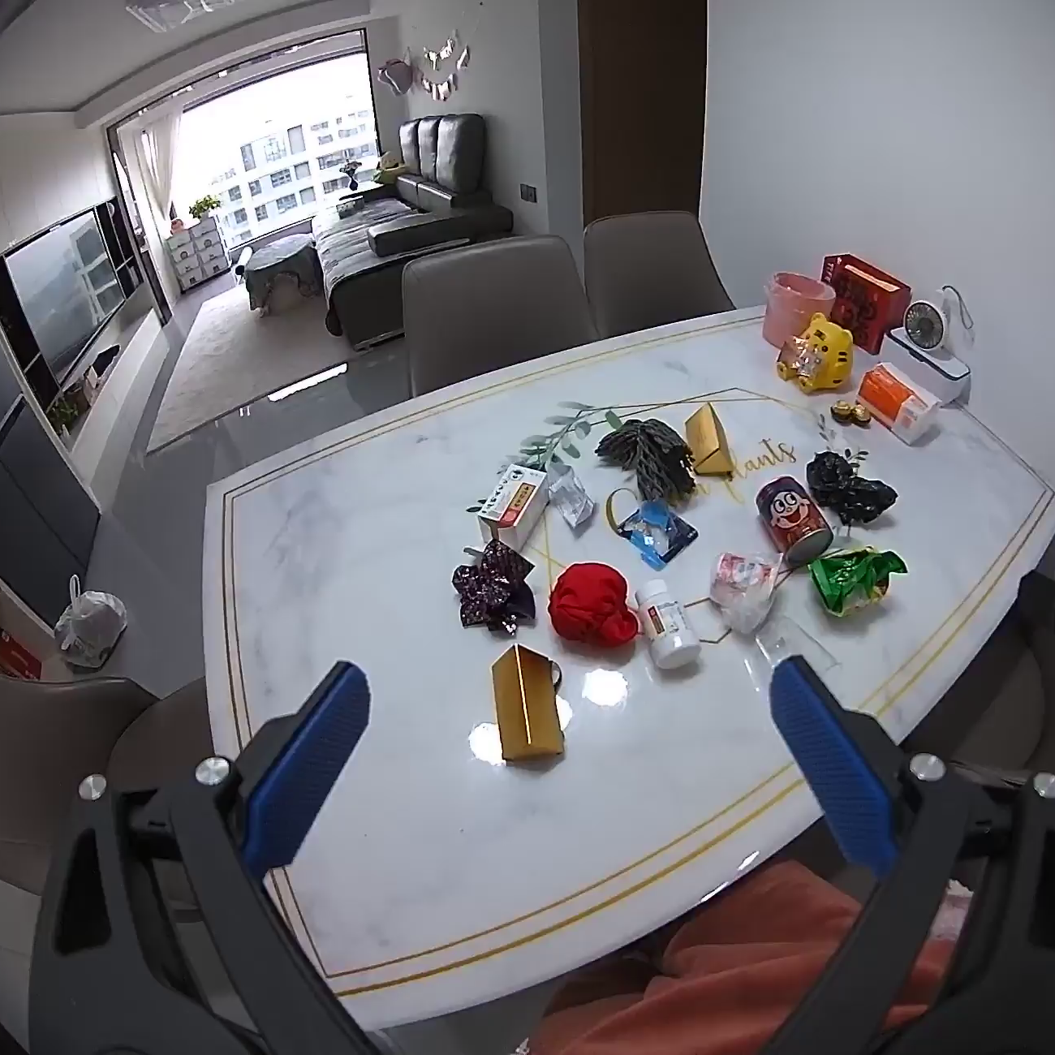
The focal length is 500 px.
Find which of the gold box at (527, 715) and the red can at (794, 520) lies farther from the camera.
the red can
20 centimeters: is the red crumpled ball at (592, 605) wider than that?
no
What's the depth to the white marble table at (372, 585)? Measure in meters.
about 0.531 meters
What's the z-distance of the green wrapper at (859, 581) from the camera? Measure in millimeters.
about 436 millimeters
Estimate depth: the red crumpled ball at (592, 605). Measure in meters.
about 0.443 meters
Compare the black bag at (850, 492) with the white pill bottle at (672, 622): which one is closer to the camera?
the white pill bottle
